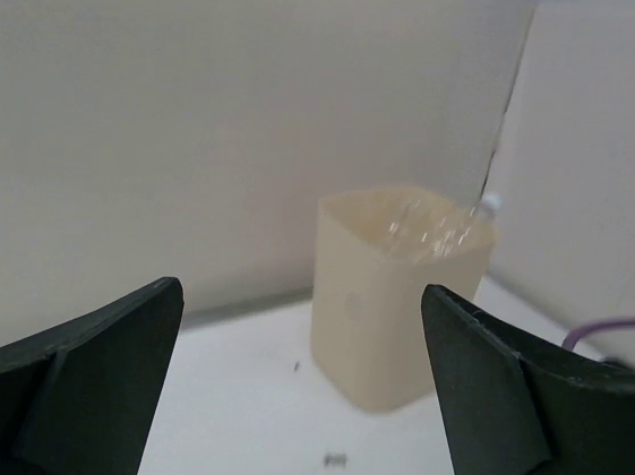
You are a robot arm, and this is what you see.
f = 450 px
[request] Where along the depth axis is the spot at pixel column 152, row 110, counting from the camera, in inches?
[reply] approx. 23.7 in
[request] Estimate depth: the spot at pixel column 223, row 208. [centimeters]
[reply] approx. 72.4 cm
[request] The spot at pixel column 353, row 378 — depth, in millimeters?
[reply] approx. 596 mm
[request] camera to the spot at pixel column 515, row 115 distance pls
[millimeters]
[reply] approx. 907 mm
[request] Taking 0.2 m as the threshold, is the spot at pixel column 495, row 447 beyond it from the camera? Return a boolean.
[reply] false
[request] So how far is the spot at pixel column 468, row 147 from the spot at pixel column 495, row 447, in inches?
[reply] approx. 36.3 in
